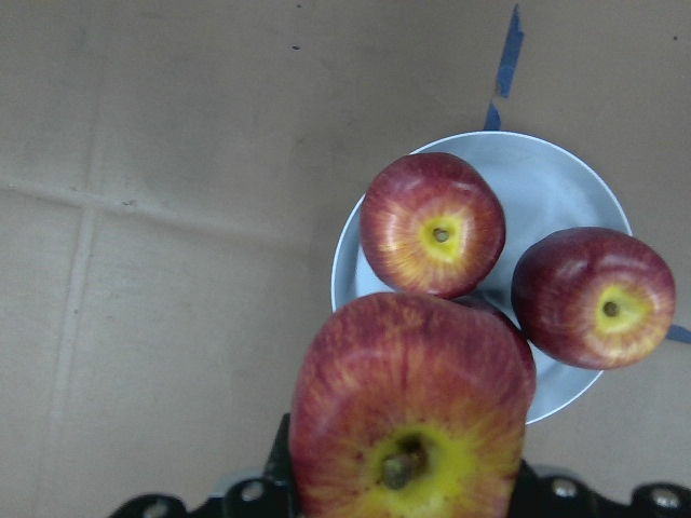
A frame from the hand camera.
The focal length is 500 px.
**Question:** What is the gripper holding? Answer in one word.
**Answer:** Apple

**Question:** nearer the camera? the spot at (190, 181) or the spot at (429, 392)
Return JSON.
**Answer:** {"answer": "spot at (429, 392)"}

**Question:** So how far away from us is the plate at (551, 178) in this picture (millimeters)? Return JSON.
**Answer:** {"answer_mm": 299}

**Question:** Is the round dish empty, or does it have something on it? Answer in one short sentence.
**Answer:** The dish has fruit on it.

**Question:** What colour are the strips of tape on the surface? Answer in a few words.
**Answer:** Dark blue

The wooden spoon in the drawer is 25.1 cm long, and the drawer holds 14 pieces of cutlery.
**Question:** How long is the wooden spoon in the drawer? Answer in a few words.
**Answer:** 25.1 cm

